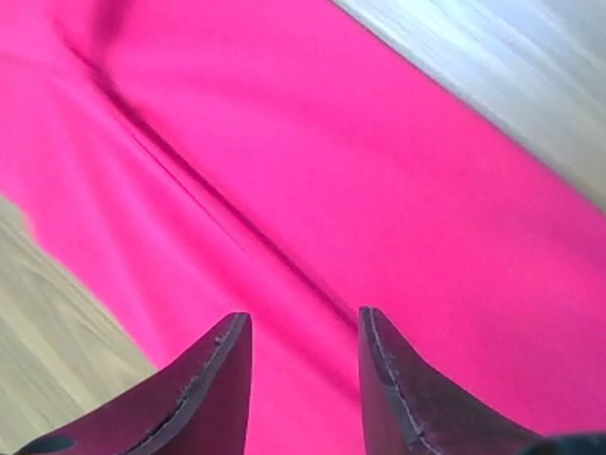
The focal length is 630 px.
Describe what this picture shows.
A bright pink piece of fabric with a long fold lies on a wood-look surface, with the two dark jaws of a gripper at the bottom of the view.

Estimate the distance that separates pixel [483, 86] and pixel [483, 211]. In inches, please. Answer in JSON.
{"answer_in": 1.9}

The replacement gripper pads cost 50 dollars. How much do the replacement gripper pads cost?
50 dollars

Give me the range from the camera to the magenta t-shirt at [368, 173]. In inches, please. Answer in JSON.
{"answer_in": 10.2}

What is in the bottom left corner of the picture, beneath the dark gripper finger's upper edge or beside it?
It is a light brownish surface with a wood-like grain, next to the dark gripper finger.

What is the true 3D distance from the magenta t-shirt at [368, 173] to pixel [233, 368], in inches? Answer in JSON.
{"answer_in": 6.0}

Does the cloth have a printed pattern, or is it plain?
The cloth is plain, with no printed pattern visible.

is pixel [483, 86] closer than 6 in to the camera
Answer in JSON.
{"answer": false}

